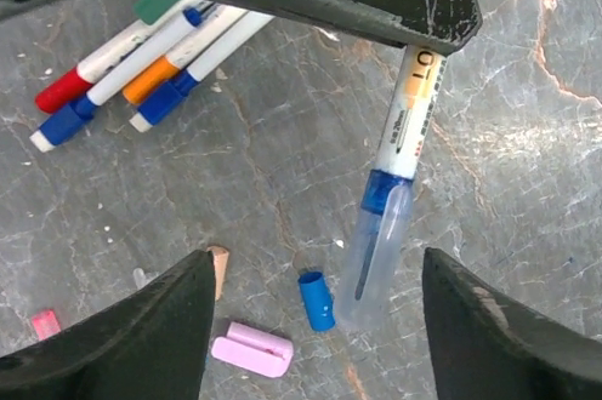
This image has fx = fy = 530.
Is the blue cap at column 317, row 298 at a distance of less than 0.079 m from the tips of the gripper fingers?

No.

